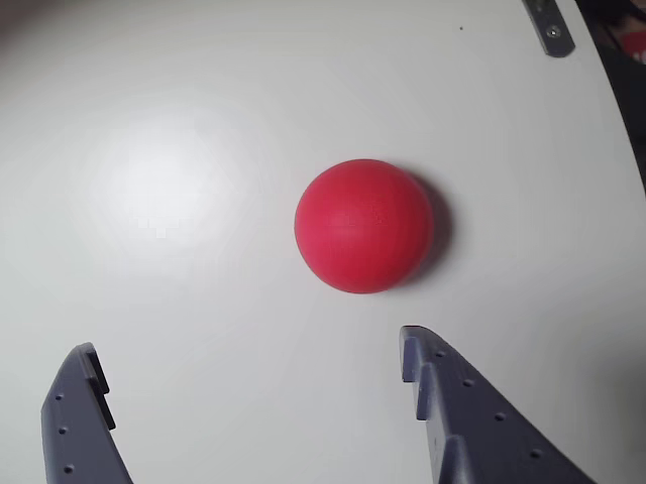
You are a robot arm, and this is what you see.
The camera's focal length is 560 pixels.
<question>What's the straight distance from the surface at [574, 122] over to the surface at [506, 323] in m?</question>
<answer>Around 0.115 metres.</answer>
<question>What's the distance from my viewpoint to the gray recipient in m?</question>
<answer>I can't spot any gray recipient.</answer>
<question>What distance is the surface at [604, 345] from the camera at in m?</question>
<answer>Around 0.279 metres.</answer>
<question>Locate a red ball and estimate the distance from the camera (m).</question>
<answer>[363, 225], 0.222 metres</answer>
